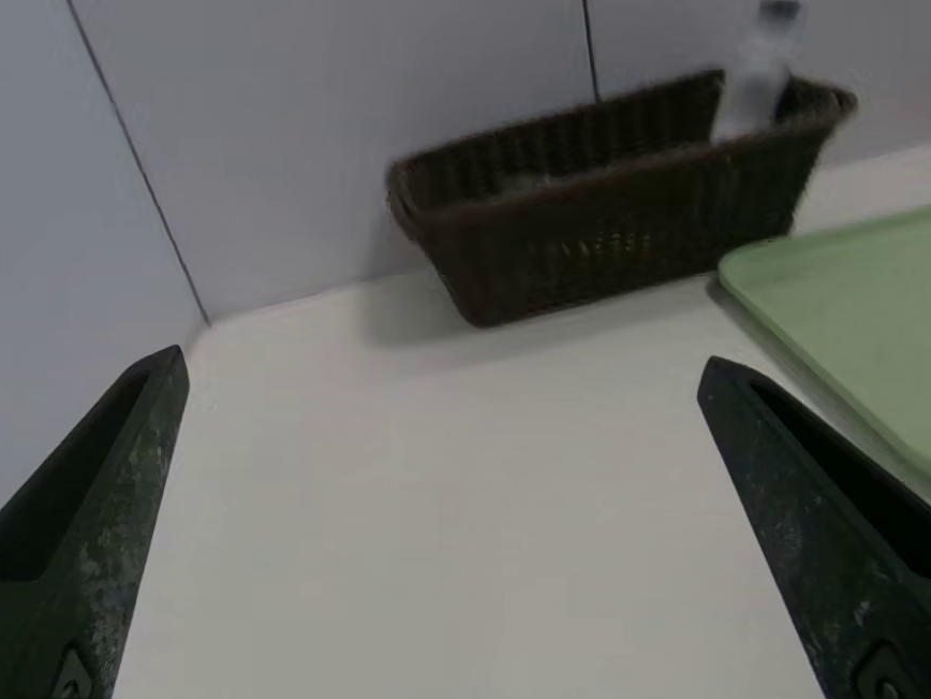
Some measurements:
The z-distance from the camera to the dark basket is 43.0cm.
